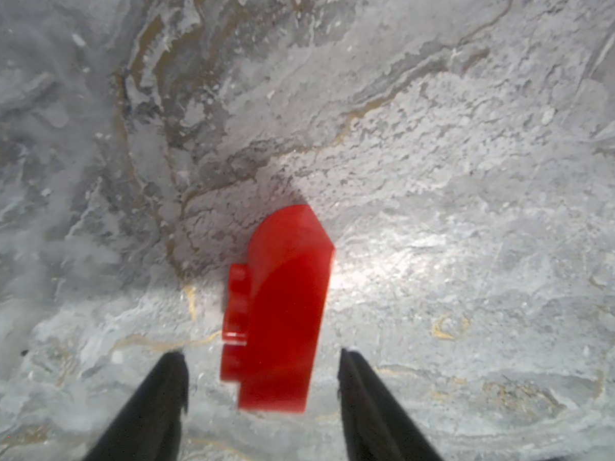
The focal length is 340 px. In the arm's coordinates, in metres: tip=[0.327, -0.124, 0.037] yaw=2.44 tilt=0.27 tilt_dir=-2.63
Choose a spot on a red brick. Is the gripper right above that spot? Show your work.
Red brick: pixel (279, 302)
Where the gripper would land: (264, 373)
Offset right in the picture ≈ 0.003 m
Offset up in the picture ≈ 0.024 m
Picture right, in the arm's axes = (cos(yaw), sin(yaw)) = (cos(2.44), sin(2.44)) = (-0.764, 0.645)
Picture up, in the arm's axes = (-sin(yaw), cos(yaw)) = (-0.645, -0.764)
Move = offset right × picture right + offset up × picture up = 0.003 × (-0.764, 0.645) + 0.024 × (-0.645, -0.764) = (-0.018, -0.016) m
Goal = tip + move = (0.327, -0.124) + (-0.018, -0.016) = (0.309, -0.140) m
Length of the move = √((-0.018)² + (-0.016)²) = 0.024 m
Lined up (within 0.02 m)? 0.024 ≥ 0.02, so no
